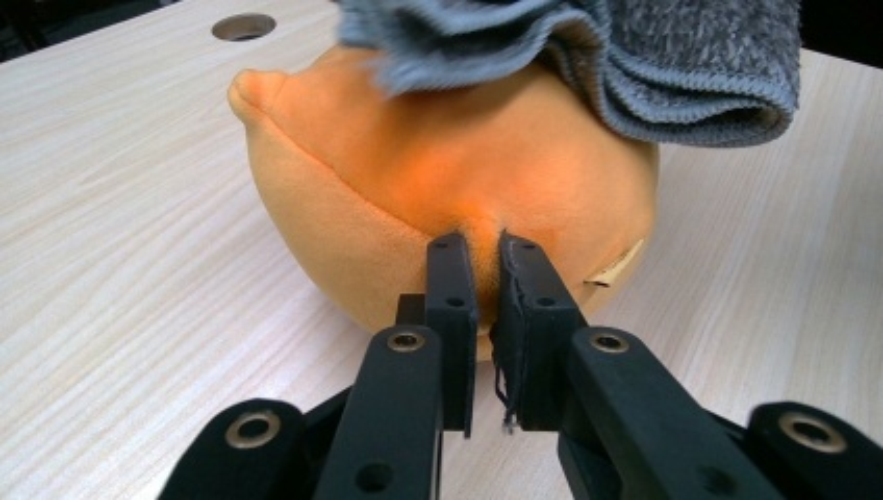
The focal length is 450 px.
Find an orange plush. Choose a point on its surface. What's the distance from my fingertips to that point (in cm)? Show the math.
Where the fingertips would meet: pixel (480, 280), depth ≈ 11.4 cm
Orange plush: pixel (488, 159), depth ≈ 12.7 cm
Forward = object depth - fingertip depth = 12.7 - 11.4 = 1.3 cm
Right of the fingertips ≈ 0.3 cm
Down from the fingertips ≈ -3.3 cm
Distance = √(forward² + right² + down²) = √(1.3² + 0.3² + (-3.3)²) = 3.6 cm
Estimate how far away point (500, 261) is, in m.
0.10
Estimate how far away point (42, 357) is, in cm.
17.5
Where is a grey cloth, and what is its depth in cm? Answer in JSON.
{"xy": [682, 67], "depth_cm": 12.7}
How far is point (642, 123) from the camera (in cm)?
13.6
